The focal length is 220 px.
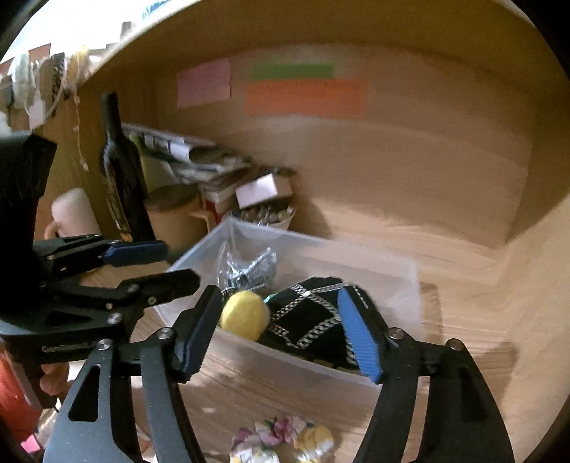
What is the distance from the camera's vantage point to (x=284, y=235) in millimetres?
283

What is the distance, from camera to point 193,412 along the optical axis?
0.514 ft

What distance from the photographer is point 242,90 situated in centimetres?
31.9

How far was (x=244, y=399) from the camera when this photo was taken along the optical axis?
6.91 inches

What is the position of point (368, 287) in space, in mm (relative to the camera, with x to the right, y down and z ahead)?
(122, 72, 279)

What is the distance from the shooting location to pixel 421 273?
0.998ft

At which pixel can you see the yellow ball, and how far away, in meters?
(245, 314), 0.174 meters

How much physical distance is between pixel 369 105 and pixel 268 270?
0.274m

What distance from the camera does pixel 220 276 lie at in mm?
286

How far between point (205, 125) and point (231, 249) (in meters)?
0.265

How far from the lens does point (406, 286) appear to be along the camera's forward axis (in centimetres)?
21.8

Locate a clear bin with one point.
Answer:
(356, 256)

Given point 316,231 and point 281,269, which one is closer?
point 281,269

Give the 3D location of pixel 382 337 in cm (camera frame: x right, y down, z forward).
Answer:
(4.0, 3.9, 7.1)

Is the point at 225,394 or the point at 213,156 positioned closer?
the point at 225,394

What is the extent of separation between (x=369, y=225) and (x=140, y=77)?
589 millimetres

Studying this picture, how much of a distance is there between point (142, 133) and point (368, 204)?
0.406 m

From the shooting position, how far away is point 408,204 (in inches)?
12.50

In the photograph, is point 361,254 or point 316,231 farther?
point 316,231
